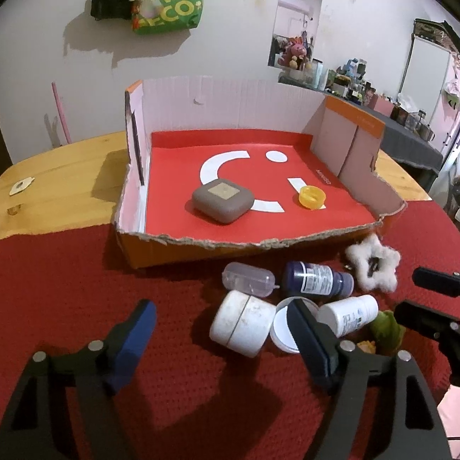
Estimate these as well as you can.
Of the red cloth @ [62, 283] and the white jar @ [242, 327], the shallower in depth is the white jar.
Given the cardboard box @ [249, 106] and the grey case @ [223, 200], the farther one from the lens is the cardboard box.
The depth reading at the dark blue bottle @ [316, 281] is 14.1 cm.
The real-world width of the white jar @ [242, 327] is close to 3.1 cm.
